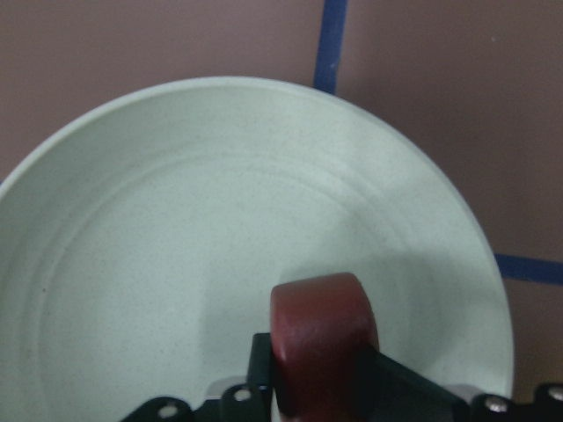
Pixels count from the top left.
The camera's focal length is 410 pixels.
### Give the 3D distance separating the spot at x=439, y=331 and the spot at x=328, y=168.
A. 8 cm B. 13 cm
A

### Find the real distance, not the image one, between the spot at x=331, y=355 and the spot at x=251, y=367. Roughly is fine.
3 cm

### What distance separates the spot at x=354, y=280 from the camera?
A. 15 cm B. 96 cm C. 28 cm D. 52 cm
A

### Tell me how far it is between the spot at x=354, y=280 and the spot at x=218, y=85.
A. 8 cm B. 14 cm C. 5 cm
A

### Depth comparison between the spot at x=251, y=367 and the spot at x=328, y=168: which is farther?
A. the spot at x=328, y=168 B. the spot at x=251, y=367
A

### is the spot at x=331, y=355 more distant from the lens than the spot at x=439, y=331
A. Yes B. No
B

